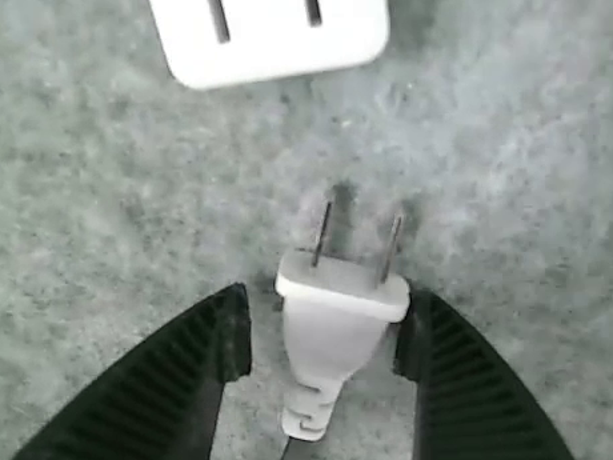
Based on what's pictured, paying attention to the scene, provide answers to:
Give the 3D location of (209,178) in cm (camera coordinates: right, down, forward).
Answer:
(-1.8, -1.0, 11.1)

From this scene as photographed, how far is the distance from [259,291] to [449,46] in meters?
0.061

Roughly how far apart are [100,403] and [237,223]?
1.60 inches

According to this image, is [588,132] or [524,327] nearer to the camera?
[588,132]

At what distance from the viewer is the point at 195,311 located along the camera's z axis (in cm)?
11.1

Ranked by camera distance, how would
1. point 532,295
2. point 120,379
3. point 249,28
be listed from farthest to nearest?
point 532,295 > point 120,379 > point 249,28

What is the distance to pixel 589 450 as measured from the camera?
137 millimetres

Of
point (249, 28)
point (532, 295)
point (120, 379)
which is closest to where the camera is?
point (249, 28)

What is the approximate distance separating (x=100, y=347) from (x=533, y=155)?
10.0 cm

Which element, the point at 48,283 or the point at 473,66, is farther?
the point at 48,283

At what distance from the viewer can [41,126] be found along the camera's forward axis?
109 mm

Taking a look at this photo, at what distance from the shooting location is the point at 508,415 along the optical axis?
9.1cm

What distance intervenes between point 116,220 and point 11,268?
29 millimetres

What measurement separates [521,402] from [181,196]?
68 millimetres

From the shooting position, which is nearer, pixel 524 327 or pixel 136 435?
pixel 136 435

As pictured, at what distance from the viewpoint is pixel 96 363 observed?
140 millimetres

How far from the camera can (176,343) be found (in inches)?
4.15

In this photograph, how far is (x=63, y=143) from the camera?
11.1 cm

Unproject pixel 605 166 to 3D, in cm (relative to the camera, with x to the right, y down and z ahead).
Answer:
(5.0, -1.1, 10.1)

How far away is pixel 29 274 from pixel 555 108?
0.108m

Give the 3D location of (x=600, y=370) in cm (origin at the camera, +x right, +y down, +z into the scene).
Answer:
(6.0, 2.8, 12.4)

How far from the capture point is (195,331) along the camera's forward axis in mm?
109

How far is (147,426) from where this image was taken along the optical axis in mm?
91
